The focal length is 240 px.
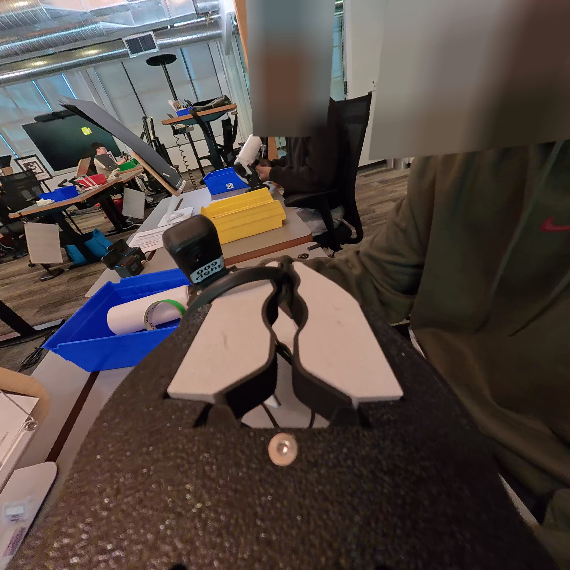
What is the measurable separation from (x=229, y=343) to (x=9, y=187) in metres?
4.719

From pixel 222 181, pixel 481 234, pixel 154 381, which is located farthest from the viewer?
pixel 222 181

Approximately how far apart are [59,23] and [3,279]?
4.106 meters

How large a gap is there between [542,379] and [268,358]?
1.115ft

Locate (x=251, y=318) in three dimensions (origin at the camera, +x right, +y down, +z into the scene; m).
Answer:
(-0.012, 0.012, 0.088)

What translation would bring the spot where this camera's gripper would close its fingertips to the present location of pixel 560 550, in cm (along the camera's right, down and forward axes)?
(22.6, 22.8, 5.3)

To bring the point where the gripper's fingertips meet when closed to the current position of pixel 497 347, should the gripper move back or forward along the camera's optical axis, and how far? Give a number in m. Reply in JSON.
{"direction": "forward", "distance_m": 0.160}

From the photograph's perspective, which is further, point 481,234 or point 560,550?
point 481,234

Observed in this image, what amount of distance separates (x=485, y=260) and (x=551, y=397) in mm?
158

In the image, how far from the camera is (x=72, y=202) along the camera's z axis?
2.489 m

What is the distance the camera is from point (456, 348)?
35.1 cm

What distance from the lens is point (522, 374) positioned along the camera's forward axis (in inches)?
10.71

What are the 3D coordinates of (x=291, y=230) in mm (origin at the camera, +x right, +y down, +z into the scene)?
(24, -191, 845)

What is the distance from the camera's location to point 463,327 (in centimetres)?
34.5

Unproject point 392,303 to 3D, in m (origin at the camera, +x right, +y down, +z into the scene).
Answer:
(0.182, 0.031, 0.404)

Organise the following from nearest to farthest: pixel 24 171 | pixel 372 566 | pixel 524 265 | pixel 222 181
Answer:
pixel 372 566
pixel 524 265
pixel 222 181
pixel 24 171

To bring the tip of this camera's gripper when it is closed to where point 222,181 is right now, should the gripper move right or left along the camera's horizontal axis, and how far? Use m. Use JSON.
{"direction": "left", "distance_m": 0.374}

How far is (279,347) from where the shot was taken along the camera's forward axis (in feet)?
0.709

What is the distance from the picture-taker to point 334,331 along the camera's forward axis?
0.270ft

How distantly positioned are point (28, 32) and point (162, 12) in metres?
2.095

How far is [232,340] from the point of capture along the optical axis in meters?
0.079

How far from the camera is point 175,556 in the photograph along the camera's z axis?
37mm

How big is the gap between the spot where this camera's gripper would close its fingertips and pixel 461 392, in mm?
320

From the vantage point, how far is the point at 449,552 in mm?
37

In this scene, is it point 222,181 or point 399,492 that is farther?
point 222,181

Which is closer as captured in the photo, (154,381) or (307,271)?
(154,381)

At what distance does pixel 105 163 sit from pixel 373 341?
5212 mm
